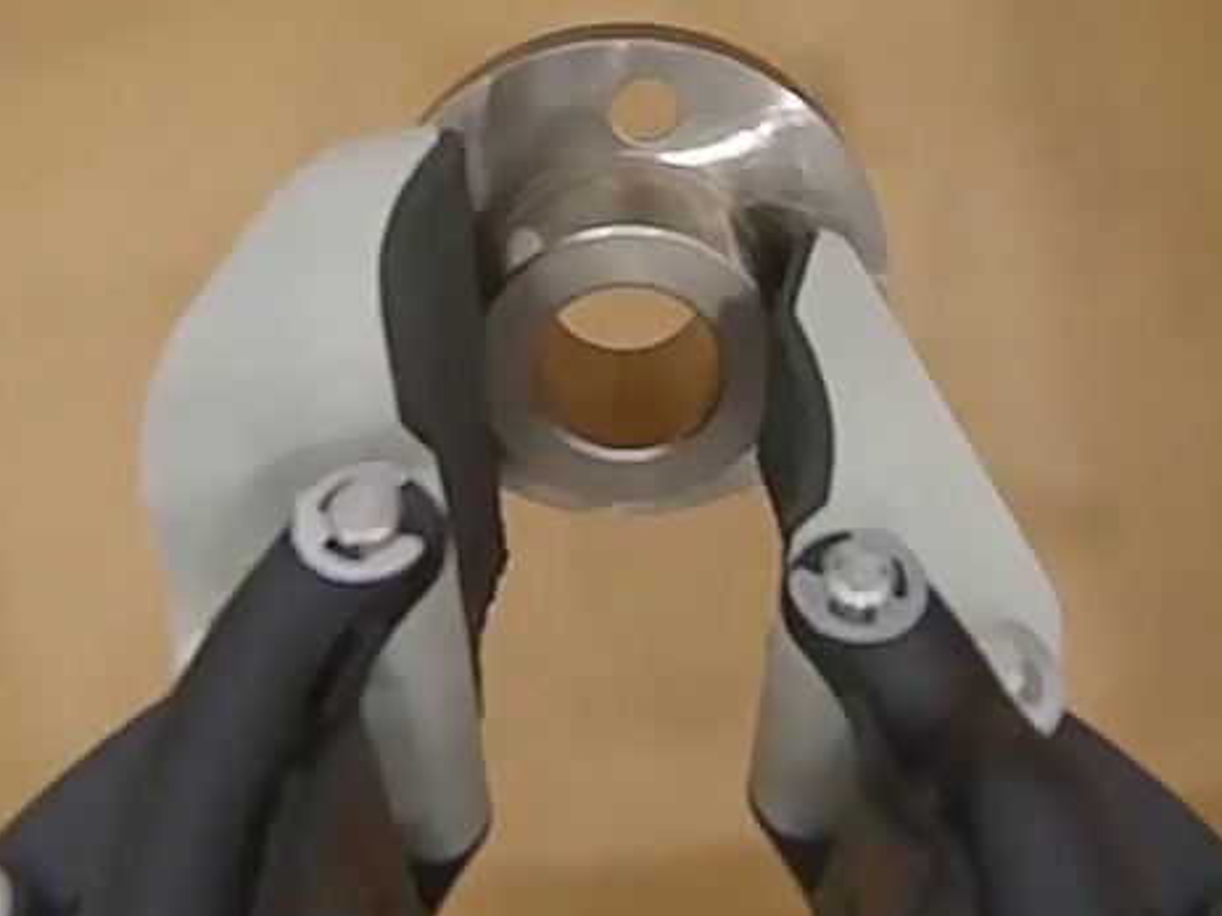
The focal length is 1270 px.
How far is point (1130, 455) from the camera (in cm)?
19.8
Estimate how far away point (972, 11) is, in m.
0.196
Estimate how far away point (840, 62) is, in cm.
20.1
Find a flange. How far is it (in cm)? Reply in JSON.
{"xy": [647, 180], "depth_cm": 12.5}
